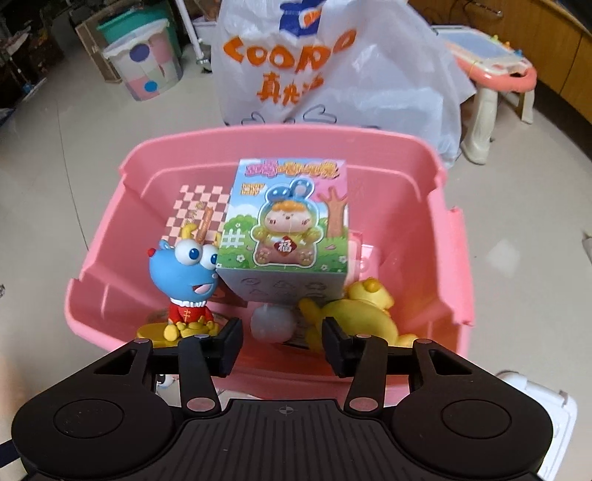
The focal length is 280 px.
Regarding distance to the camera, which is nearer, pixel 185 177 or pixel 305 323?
pixel 305 323

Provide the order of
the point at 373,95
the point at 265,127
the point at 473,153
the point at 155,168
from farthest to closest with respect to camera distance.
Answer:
1. the point at 473,153
2. the point at 373,95
3. the point at 155,168
4. the point at 265,127

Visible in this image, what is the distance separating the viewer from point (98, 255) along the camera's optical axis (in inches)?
7.39

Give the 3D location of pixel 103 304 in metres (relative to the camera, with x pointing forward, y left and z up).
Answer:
(0.196, 0.153, -0.039)

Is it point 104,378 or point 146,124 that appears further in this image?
point 146,124

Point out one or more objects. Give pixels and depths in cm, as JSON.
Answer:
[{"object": "blue figurine", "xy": [185, 278], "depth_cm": 17.1}, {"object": "white ball", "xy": [272, 324], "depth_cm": 20.2}, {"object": "cartoon box", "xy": [289, 222], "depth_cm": 17.7}, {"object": "yellow toy", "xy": [355, 318], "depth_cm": 17.7}]

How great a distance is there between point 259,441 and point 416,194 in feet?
0.705

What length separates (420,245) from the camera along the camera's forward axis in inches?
7.34

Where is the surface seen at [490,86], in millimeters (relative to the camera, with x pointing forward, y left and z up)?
(265, -307, 255)

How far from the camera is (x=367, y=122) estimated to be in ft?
1.007

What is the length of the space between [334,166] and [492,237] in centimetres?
27.9

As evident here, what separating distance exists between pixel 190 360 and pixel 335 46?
32.0cm

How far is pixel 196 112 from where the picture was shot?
1.649 ft

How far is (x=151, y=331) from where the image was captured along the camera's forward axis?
18.0 centimetres

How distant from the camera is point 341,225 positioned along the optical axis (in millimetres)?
172

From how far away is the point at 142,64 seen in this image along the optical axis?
480 mm

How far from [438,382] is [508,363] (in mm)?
303

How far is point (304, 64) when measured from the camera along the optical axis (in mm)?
267
